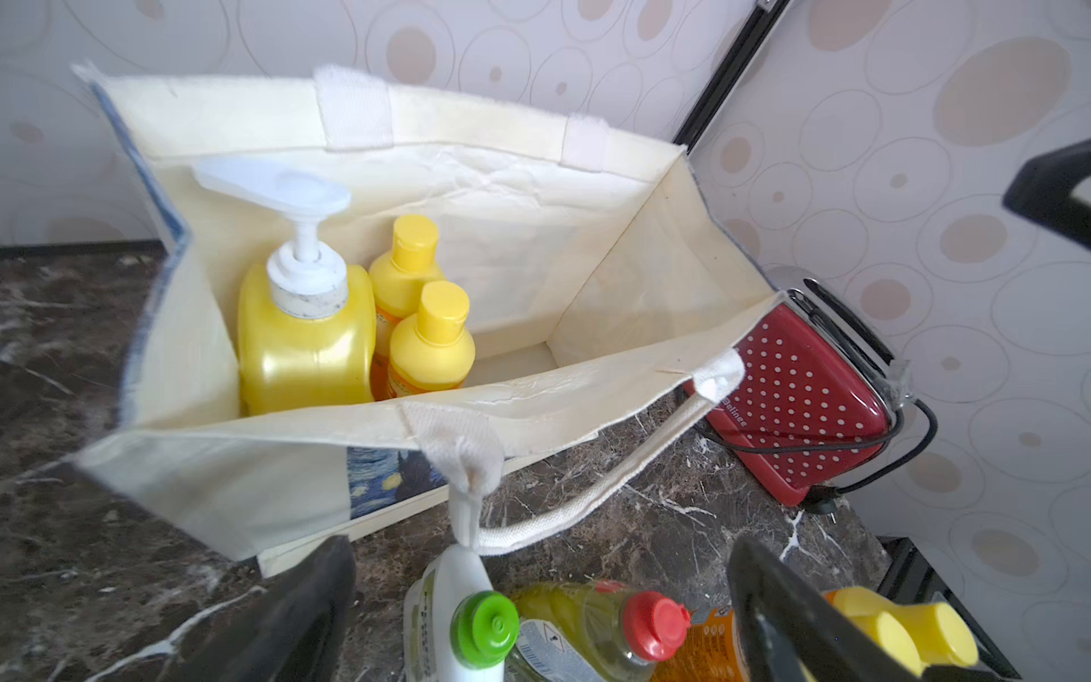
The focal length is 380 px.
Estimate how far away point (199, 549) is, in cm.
30.1
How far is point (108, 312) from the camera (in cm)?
37.0
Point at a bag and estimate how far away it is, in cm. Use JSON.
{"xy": [619, 294], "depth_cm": 40.5}
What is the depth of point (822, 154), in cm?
60.1
